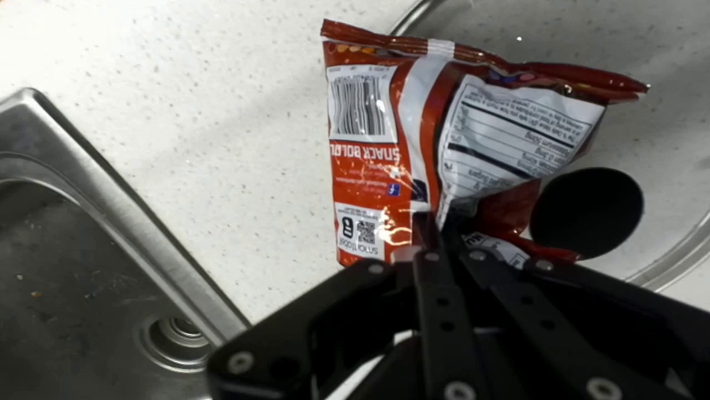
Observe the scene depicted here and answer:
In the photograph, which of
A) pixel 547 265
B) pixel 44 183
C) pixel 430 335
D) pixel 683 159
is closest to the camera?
pixel 430 335

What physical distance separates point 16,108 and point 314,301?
0.280 m

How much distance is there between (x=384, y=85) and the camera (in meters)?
0.151

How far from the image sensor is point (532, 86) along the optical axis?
5.40 inches

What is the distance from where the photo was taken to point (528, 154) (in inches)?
5.39

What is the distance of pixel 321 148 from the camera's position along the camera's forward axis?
0.275 metres

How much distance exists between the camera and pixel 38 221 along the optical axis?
459 mm

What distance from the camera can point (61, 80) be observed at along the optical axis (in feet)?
0.851

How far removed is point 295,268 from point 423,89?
21.9 cm

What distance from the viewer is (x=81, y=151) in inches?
11.00

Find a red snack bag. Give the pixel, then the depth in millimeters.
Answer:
[427,150], 145 millimeters

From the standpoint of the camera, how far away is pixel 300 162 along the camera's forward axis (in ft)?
0.919

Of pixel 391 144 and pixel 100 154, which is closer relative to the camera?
pixel 391 144

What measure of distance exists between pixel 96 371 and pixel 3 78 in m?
0.494

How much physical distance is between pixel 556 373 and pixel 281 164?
232 millimetres

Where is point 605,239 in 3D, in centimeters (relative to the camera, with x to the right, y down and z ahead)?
(13.6, 2.4, 22.2)

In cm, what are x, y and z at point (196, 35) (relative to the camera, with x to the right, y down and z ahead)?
(-9.8, -9.6, 24.3)

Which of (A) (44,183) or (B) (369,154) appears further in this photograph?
(A) (44,183)
